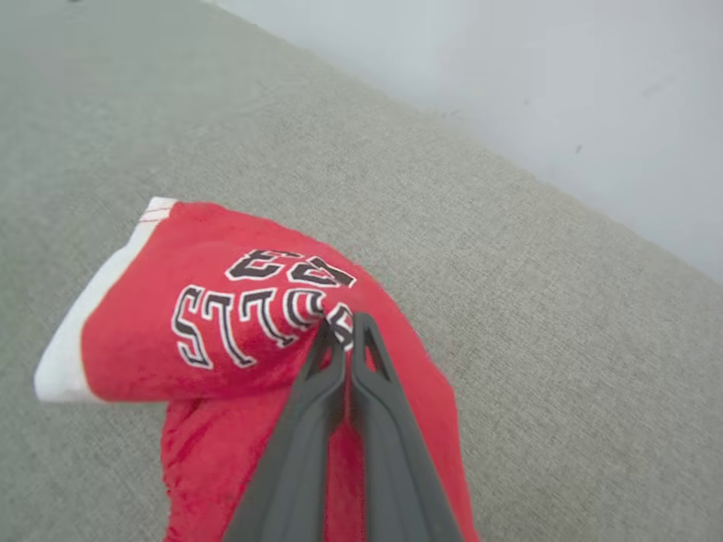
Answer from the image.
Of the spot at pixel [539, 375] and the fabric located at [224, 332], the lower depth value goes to the fabric located at [224, 332].
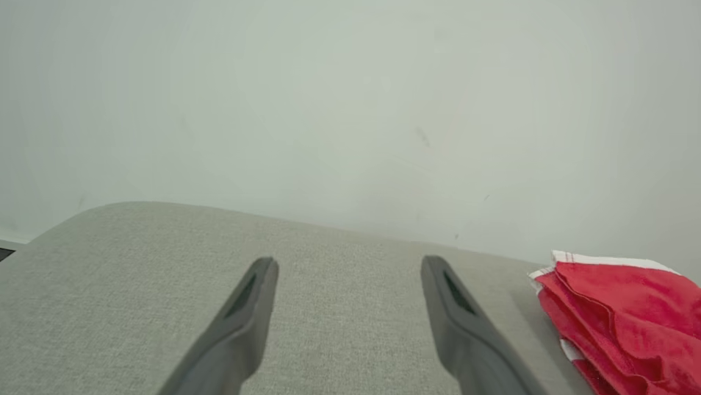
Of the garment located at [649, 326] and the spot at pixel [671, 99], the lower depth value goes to the garment located at [649, 326].
